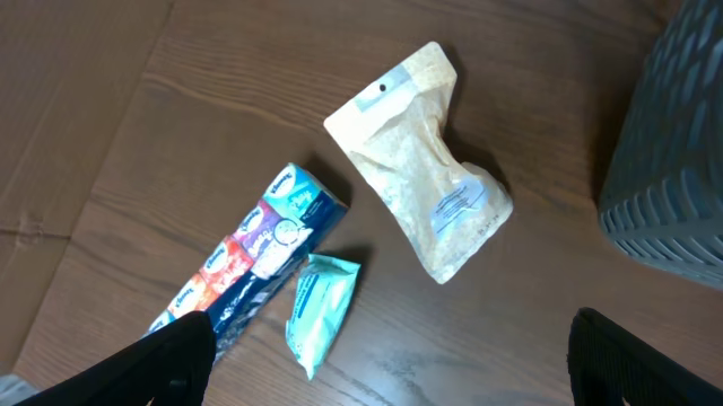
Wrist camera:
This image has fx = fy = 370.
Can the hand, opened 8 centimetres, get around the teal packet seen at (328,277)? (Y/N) Y
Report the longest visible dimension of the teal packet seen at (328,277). 11.4 centimetres
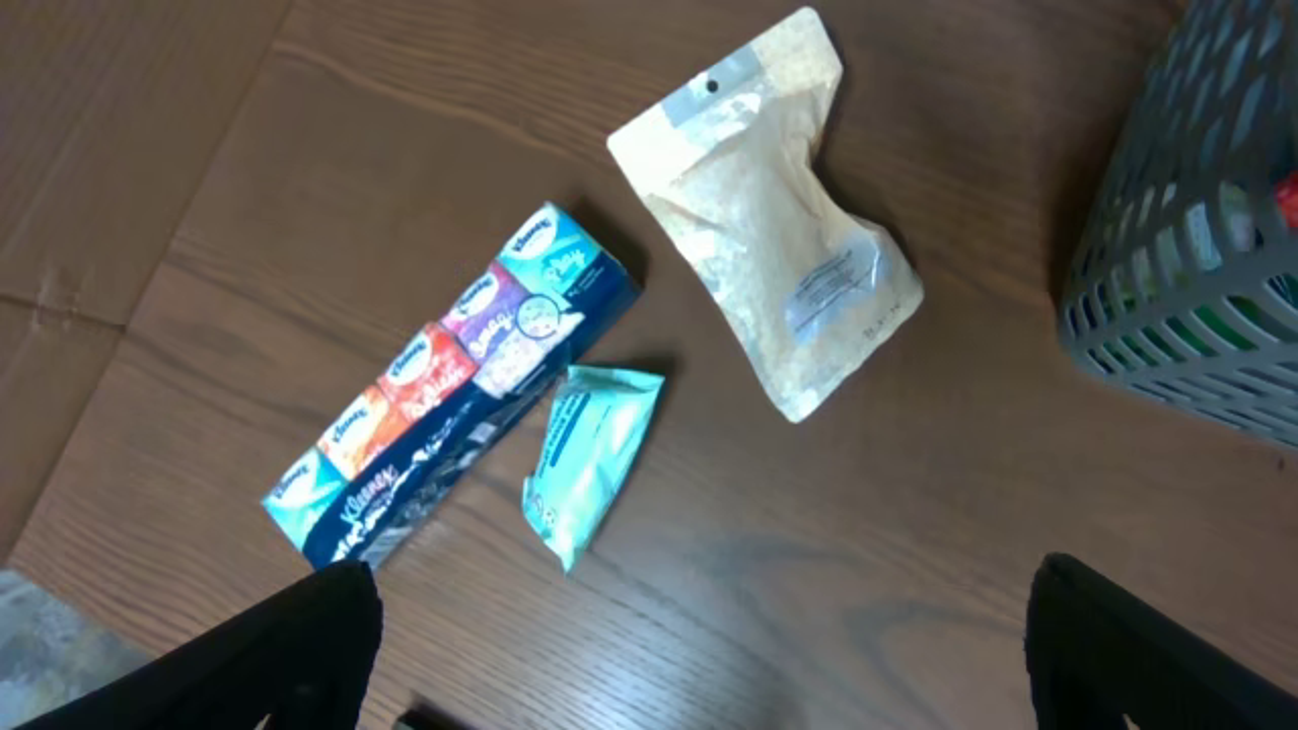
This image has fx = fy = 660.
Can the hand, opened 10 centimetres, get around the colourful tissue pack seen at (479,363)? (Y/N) Y
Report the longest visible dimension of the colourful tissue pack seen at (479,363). 26.3 centimetres
